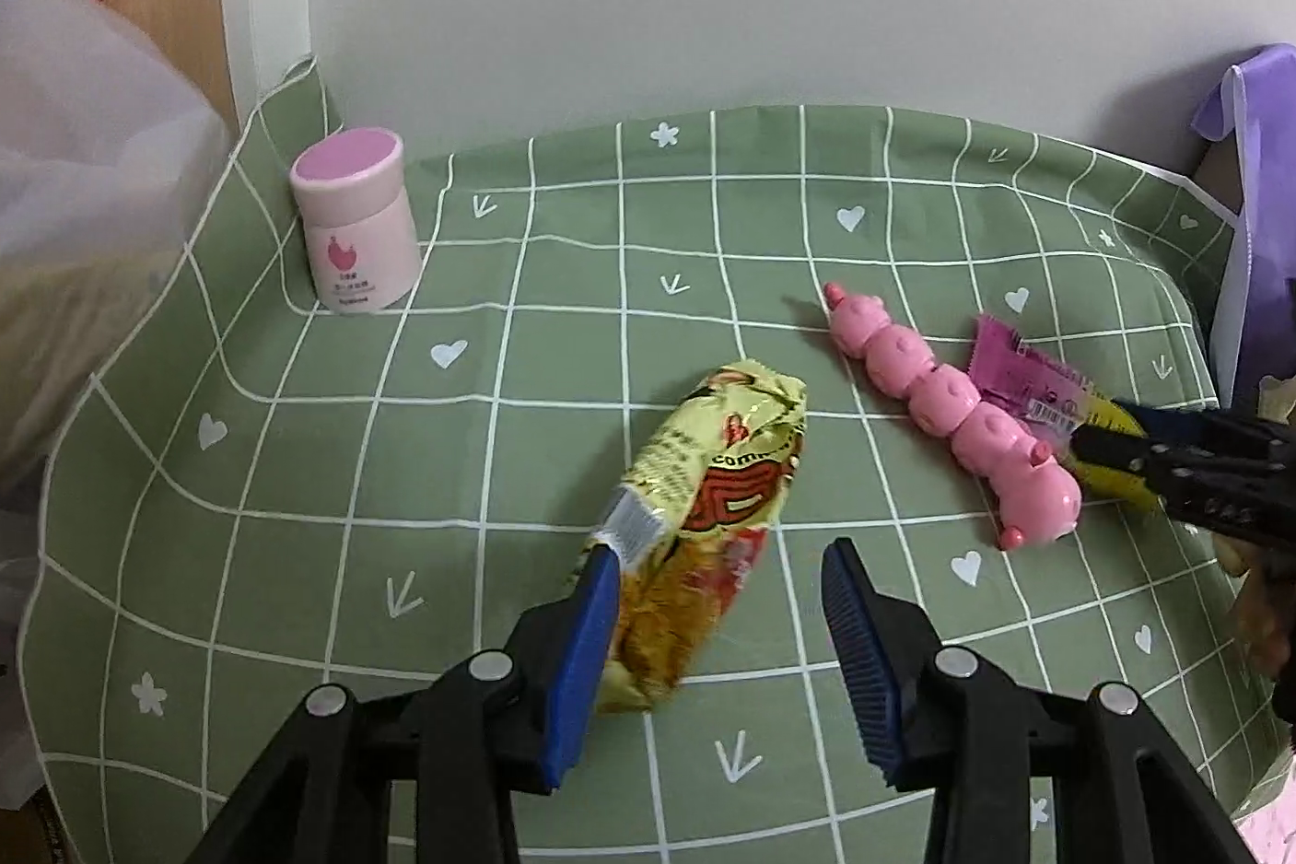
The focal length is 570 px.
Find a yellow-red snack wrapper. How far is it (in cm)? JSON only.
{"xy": [706, 517], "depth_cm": 17.8}
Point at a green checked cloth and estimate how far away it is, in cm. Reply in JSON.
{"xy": [356, 480], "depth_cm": 16.4}
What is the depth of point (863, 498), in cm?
21.0
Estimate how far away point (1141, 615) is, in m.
0.20
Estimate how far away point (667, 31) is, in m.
0.24
